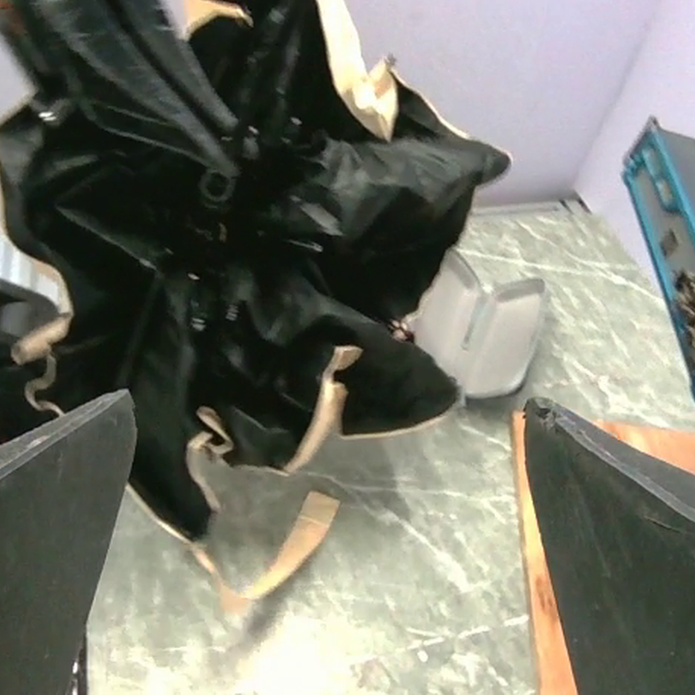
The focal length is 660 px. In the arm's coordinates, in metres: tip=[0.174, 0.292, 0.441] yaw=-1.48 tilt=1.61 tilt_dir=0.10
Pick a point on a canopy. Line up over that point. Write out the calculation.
Canopy: pixel (196, 225)
Spot straight below the gripper: below the picture
Error right in the picture ≈ -0.086 m
Error up in the picture ≈ 0.283 m
Picture right, in the arm's axes = (cos(yaw), sin(yaw)) = (cos(-1.48), sin(-1.48)) = (0.091, -0.996)
Picture up, in the arm's axes = (-sin(yaw), cos(yaw)) = (0.996, 0.091)
Move = error right * picture right + error up * picture up = -0.086 * (0.091, -0.996) + 0.283 * (0.996, 0.091) = (0.274, 0.111) m
Target = tip + move = (0.174, 0.292) + (0.274, 0.111) = (0.448, 0.403) m
Distance to move = sqrt(0.274^2 + 0.111^2) = 0.296 m
Already lined up (within 0.02 m)? 0.296 >= 0.02, so no
